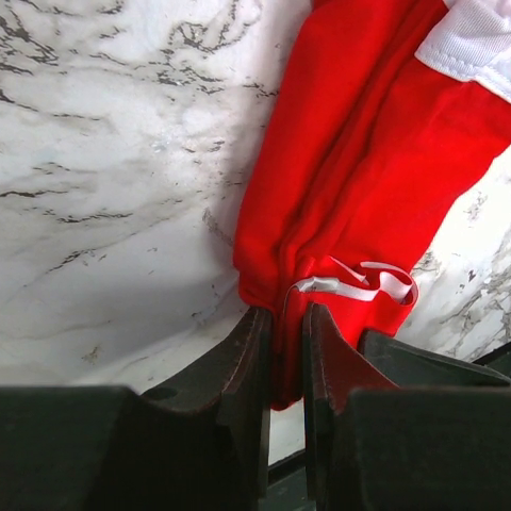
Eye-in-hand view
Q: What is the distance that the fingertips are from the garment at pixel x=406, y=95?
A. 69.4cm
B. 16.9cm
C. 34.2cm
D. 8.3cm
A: D
